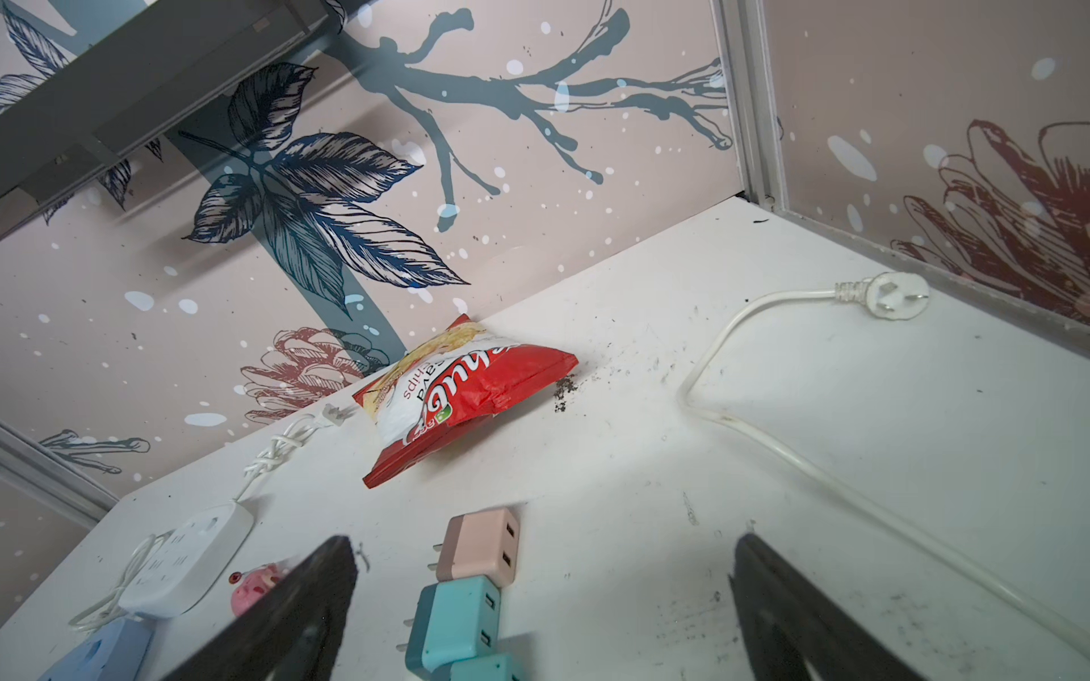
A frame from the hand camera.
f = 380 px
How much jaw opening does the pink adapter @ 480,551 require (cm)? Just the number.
5
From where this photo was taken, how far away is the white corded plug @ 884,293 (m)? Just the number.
0.26
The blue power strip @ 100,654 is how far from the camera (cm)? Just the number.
33
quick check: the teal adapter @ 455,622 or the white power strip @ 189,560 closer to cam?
teal adapter
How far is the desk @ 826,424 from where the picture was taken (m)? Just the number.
0.23
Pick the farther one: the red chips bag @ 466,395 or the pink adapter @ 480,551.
red chips bag
